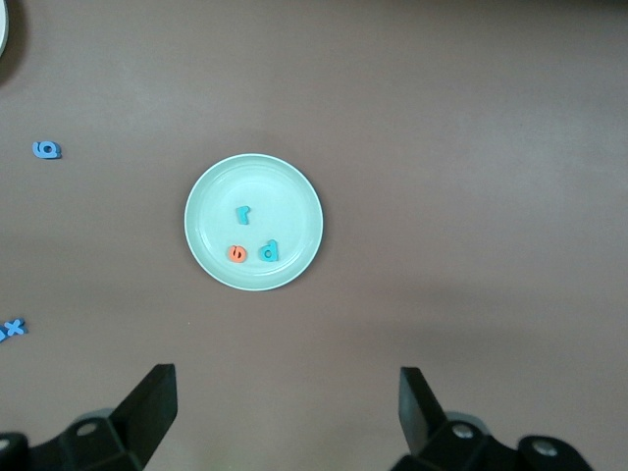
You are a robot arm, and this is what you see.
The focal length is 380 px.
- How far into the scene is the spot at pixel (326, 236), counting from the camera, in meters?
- 0.576 meters
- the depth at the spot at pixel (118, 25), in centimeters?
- 52.4 centimeters
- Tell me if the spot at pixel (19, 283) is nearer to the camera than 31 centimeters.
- no
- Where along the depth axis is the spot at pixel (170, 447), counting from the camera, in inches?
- 24.6 inches
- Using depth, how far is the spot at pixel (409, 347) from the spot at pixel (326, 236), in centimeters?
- 22.4 centimeters
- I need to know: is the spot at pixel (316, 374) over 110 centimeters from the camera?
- no
